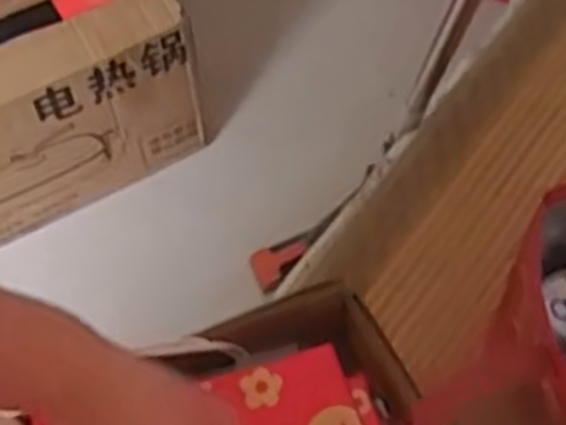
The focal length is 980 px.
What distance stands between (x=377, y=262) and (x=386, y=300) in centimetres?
3.7

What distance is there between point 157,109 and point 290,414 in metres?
0.926

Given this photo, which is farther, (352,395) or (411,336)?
(411,336)

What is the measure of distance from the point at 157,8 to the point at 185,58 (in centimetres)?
10.0

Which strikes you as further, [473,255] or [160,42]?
[160,42]

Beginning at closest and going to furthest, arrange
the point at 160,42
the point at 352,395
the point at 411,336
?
the point at 352,395, the point at 411,336, the point at 160,42

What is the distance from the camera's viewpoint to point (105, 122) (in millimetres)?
1448

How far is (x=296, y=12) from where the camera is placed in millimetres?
1890

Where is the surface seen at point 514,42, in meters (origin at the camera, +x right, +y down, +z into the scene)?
(0.251, -0.184, 1.048)

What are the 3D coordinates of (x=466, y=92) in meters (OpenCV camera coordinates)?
(0.193, -0.127, 1.023)

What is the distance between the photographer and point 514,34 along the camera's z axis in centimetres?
105.6

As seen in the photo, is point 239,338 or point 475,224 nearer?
point 239,338

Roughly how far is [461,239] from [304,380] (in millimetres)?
369

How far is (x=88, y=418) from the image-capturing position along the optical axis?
20.07 inches

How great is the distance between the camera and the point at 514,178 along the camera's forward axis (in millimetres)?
971

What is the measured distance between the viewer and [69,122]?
140.8 centimetres

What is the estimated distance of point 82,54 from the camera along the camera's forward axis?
1.326 metres

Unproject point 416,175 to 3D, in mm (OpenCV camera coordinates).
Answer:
(134, -37, 975)

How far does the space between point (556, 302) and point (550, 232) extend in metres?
0.091

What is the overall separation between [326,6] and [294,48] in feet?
0.323

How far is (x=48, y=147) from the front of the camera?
1429 millimetres

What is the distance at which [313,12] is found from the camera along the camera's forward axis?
1838 mm

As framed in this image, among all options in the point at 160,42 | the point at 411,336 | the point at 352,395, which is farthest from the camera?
the point at 160,42
